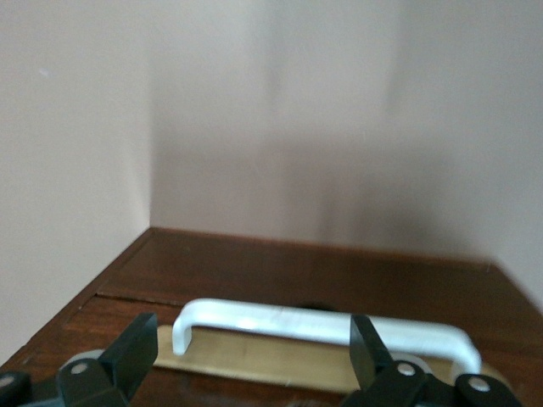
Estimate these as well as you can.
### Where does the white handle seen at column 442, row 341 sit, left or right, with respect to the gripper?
Right.

